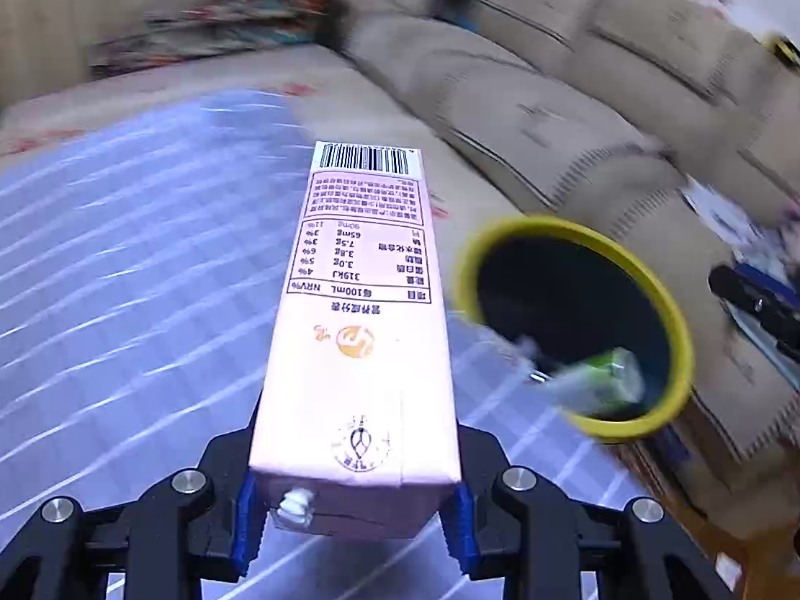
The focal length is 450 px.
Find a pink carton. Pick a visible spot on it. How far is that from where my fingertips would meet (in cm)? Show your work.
Where the fingertips would meet: pixel (345, 405), depth ≈ 13.1 cm
Pink carton: pixel (356, 433), depth ≈ 8.2 cm
Ahead = object depth - fingertip depth = 8.2 - 13.1 = -4.9 cm
Right of the fingertips ≈ 0.2 cm
Down from the fingertips ≈ -0.7 cm
Straight-line distance = sqrt(ahead^2 + right^2 + down^2) = sqrt((-4.9)^2 + 0.2^2 + (-0.7)^2) = 5.0 cm
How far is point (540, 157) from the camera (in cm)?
109.6
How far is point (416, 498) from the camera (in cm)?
8.0
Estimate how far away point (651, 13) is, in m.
1.104
